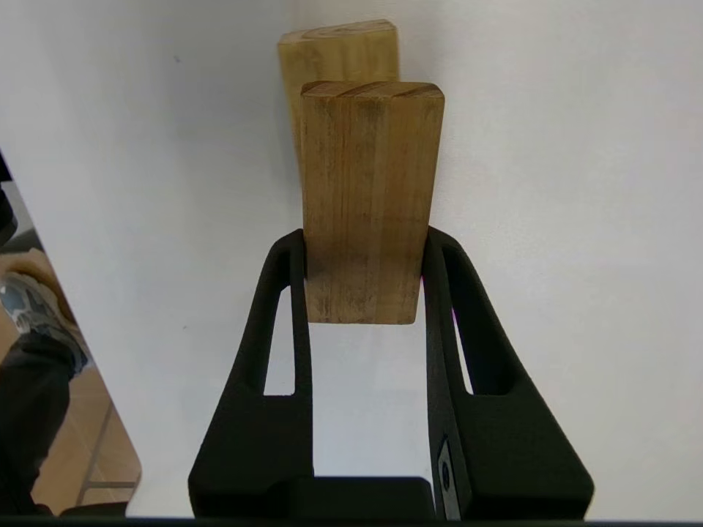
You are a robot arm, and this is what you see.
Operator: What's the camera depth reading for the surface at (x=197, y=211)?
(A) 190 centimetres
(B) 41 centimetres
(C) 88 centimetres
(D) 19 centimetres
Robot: (D) 19 centimetres
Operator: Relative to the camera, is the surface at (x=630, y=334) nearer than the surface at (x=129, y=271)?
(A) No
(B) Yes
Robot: (A) No
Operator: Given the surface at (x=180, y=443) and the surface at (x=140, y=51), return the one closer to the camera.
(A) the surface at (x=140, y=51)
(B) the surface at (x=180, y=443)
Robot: (A) the surface at (x=140, y=51)
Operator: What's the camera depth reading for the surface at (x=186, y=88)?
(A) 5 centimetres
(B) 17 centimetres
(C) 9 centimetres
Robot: (B) 17 centimetres
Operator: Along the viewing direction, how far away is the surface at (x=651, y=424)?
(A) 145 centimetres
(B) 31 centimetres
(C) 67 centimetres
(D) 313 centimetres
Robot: (B) 31 centimetres
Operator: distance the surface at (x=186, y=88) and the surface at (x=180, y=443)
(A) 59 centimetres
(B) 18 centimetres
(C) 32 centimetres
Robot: (B) 18 centimetres
